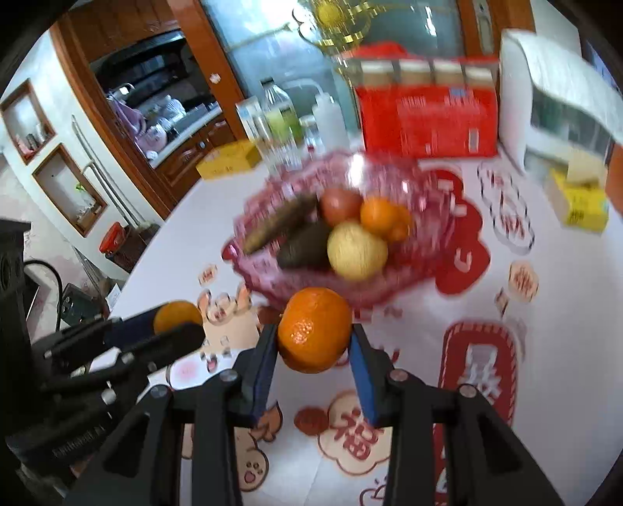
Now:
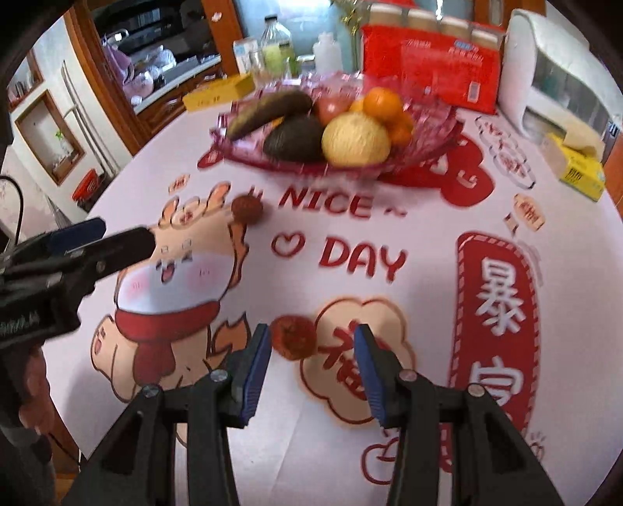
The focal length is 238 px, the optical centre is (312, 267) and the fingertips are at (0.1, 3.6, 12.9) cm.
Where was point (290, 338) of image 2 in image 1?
[310, 422]
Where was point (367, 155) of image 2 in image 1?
[366, 270]
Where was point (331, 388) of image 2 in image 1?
[339, 452]
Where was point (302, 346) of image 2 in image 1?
[318, 425]
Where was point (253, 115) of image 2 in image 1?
[264, 235]
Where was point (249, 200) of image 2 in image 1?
[271, 310]
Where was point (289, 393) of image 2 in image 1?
[310, 456]
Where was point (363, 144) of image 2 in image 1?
[362, 262]
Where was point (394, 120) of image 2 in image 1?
[389, 230]
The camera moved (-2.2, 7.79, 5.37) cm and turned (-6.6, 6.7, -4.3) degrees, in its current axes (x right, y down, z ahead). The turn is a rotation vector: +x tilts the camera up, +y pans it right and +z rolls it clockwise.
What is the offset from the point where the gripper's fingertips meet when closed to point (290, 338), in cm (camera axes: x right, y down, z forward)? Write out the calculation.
In image 1: (310, 422)
Lens distortion: too large to triangulate
Estimated depth ≈ 14.3 cm
Right of the camera = (x − centre x) × depth / focal length = (290 − 312) × 14.3 / 238 = -1.3 cm
Down from the camera = (y − centre y) × depth / focal length = (338 − 267) × 14.3 / 238 = 4.3 cm
Offset = (right, down, depth) − fingertips = (-1.3, 4.3, 14.3) − (0.1, 3.6, 12.9) = (-1.4, 0.7, 1.4) cm
If I closed now, would that point be between the fingertips? maybe
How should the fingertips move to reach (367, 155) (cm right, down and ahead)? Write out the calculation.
In image 1: (366, 270)
Lens distortion: too large to triangulate
Estimated depth ≈ 19.0 cm
Right of the camera ≈ 4.9 cm
Down from the camera ≈ -9.9 cm
Offset = (right, down, depth) − fingertips = (4.9, -9.9, 19.0) − (0.1, 3.6, 12.9) = (4.8, -13.5, 6.1) cm
If I closed now, would that point be between the fingertips? no
